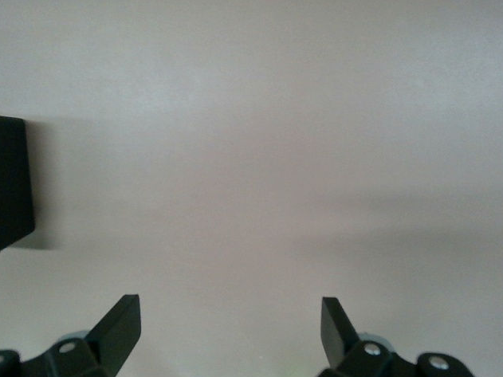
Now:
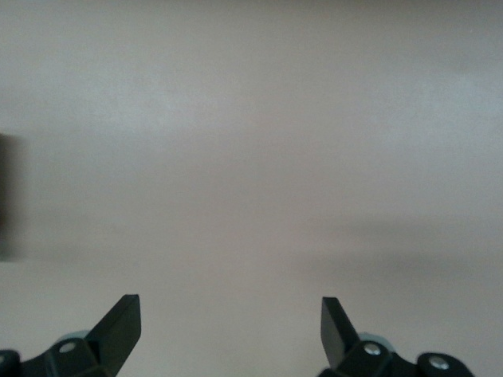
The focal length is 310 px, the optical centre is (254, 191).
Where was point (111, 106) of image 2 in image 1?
[138, 85]
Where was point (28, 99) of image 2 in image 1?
[52, 82]
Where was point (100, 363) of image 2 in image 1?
on the gripper
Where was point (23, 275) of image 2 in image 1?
[62, 262]
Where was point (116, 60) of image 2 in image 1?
[140, 35]
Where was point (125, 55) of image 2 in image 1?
[149, 29]
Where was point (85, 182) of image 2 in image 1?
[116, 166]
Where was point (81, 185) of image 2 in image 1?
[112, 169]
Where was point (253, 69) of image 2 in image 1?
[286, 35]
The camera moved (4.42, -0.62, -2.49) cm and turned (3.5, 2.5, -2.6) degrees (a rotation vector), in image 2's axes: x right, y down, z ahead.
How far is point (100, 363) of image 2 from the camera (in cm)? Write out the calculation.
Same point in image 1: it moves with the camera, so can't triangulate
Estimated depth ≈ 11.4 cm
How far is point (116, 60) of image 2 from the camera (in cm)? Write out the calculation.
Same point in image 1: (140, 35)
Lens distortion: small
Without the rotation = (140, 35) rotated by (-3.5, -2.5, 2.6) degrees = (135, 51)
Disparity in x = 135 - 116 = 19 px
Pixels from centre = 135 - 254 = -119 px
Depth = (focal length · move right - pixels from centre · move ahead) / disparity = (310 · 4.42 - (-119) · (-2.49)) / 19 = (1370.2 - 296.31) / 19 = 1073.89 / 19 = 56.5 cm
